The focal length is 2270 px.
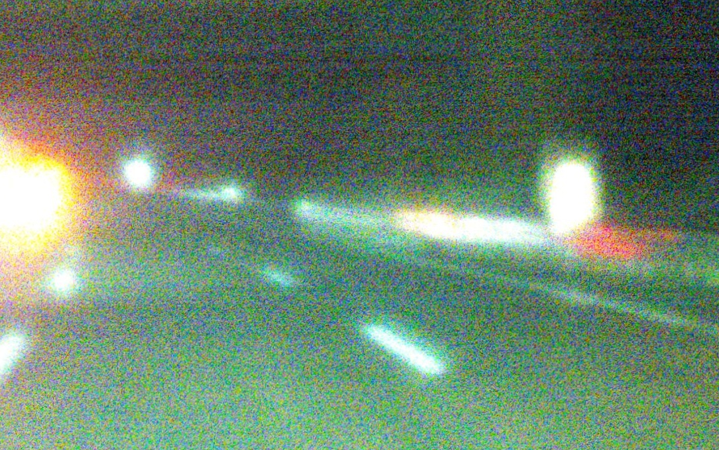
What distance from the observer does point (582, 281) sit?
4231cm

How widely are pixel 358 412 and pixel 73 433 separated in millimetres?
2520

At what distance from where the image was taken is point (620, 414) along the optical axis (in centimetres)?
1544

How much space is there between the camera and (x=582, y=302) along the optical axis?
42507 mm

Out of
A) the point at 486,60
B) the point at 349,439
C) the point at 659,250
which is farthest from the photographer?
the point at 486,60

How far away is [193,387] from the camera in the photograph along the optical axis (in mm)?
17669

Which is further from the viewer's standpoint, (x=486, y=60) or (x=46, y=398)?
(x=486, y=60)

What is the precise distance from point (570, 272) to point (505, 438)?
1112 inches

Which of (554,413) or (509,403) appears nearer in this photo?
(554,413)

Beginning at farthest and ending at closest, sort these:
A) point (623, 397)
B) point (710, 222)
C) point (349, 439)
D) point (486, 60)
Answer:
point (486, 60) → point (710, 222) → point (623, 397) → point (349, 439)

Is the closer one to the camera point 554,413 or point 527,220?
point 554,413

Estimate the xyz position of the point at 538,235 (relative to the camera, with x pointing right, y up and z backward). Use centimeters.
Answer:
(332, -19, -4243)

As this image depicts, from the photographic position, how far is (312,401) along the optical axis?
16.4m

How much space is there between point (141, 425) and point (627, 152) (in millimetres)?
28325

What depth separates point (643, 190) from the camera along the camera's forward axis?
42.3 metres

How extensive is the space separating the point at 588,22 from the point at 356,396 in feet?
140

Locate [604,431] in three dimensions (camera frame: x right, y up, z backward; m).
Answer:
(1.54, -1.29, -14.37)

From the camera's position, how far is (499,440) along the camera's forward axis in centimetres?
1386

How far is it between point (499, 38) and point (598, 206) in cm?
1881

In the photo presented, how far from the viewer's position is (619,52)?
189 feet

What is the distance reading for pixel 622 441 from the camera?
14.1 meters

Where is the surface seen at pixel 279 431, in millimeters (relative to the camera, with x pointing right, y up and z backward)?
(-498, -1286, -14272)

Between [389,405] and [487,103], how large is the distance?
147 ft
